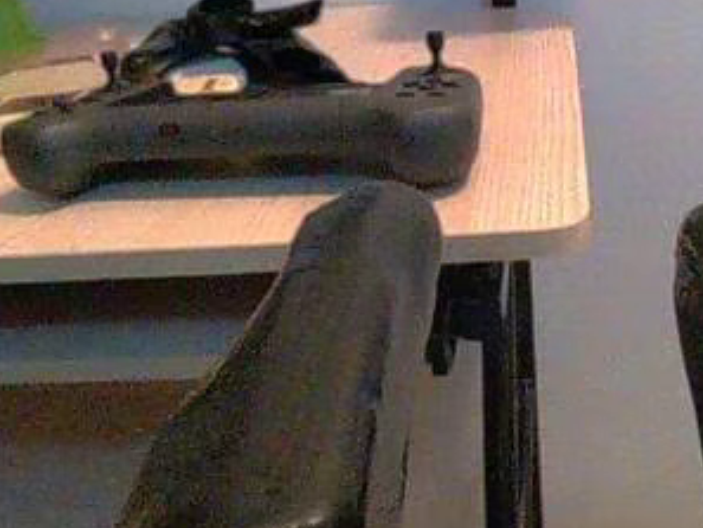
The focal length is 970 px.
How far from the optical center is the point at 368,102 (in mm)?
414

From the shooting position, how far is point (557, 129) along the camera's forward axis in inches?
18.90

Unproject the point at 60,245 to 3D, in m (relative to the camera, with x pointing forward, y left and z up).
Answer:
(0.417, 0.118, 0.009)

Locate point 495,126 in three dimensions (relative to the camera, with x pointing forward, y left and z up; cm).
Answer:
(49.3, -7.5, 7.1)

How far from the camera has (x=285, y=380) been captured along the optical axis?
0.222 feet

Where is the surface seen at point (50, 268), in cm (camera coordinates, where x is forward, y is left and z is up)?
(41.4, 12.1, -0.1)

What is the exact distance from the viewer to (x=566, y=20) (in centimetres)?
71.8

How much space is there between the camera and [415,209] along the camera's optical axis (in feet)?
0.307

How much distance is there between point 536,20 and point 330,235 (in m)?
0.659

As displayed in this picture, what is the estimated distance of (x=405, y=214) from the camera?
91 millimetres

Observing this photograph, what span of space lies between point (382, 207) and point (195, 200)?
358mm

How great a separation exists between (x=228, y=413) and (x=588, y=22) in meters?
0.758

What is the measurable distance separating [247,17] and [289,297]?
1.837 feet

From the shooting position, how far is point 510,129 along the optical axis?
1.598 ft

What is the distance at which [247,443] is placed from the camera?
6.4 centimetres

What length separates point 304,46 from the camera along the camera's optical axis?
591 mm

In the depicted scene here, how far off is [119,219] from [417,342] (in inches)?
14.36

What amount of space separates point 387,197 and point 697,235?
0.096ft
